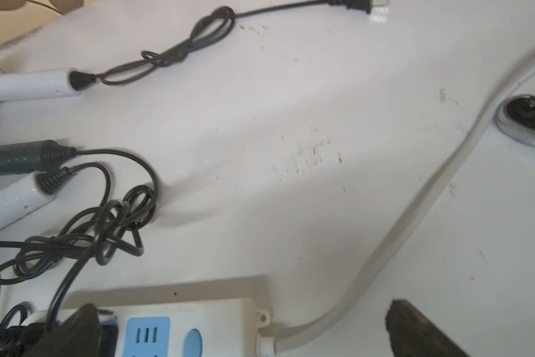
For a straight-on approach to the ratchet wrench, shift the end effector 19 centimeters right and 2 centimeters up.
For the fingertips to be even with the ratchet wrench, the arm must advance 12 centimeters.
